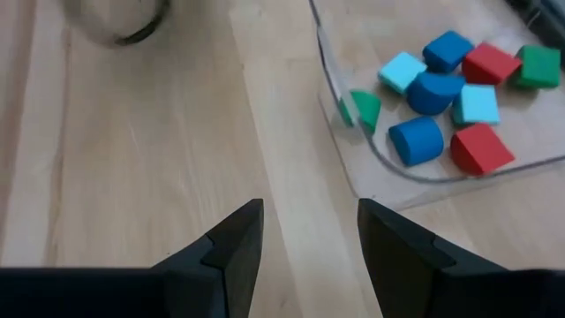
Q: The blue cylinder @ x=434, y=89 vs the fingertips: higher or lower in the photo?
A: higher
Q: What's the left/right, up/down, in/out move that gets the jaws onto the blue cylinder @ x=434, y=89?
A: right 11.5 centimetres; up 2.9 centimetres; forward 14.8 centimetres
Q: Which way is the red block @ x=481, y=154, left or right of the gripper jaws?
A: right
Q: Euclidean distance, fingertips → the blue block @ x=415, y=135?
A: 16.1 centimetres
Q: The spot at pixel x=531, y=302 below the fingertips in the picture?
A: yes
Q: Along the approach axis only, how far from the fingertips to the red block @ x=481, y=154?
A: 11.3 centimetres
